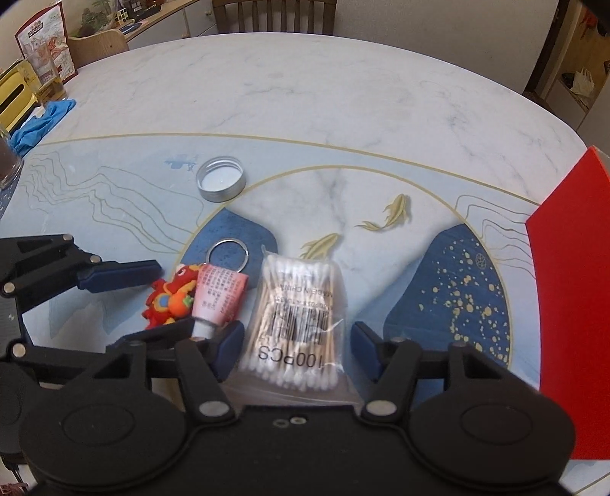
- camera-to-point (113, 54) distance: 44.1 cm
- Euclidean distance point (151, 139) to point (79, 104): 28.4 cm
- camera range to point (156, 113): 28.2 cm
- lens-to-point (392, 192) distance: 21.8 cm
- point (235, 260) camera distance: 19.3 cm
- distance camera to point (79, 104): 33.2 cm
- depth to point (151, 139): 25.8 cm
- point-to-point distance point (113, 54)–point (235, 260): 69.8 cm
